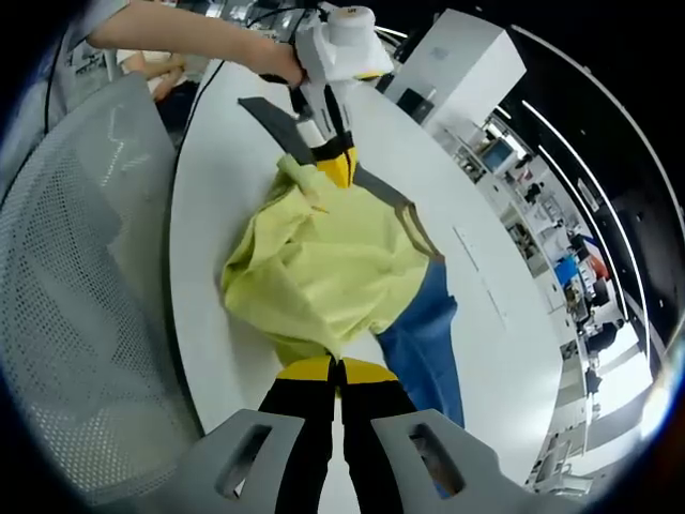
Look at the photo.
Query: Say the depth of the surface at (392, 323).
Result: Its depth is about 26.5 centimeters.
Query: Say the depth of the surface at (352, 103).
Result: Its depth is about 77.1 centimeters.
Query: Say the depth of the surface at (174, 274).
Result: Its depth is about 18.4 centimeters.
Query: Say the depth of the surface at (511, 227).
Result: Its depth is about 358.3 centimeters.
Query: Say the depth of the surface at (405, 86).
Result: Its depth is about 242.9 centimeters.
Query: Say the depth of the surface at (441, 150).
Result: Its depth is about 100.3 centimeters.
